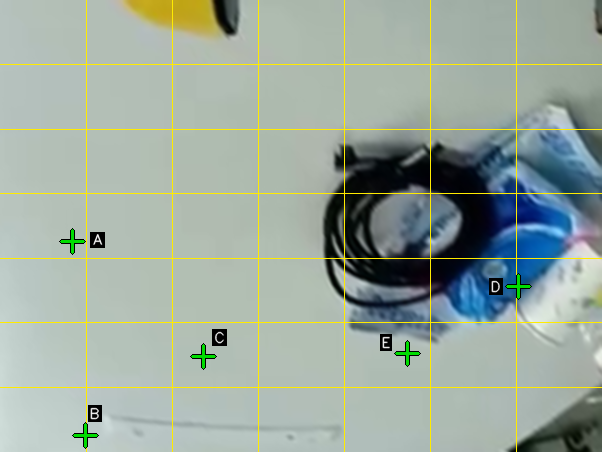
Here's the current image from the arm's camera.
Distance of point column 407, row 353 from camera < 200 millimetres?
no
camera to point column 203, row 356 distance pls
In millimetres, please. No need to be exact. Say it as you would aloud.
three hundred ninety-one millimetres
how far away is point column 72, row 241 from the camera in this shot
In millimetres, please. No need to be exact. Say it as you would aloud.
two hundred eighty-one millimetres
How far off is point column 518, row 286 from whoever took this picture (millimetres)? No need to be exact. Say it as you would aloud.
three hundred nineteen millimetres
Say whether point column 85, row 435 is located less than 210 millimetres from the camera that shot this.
no
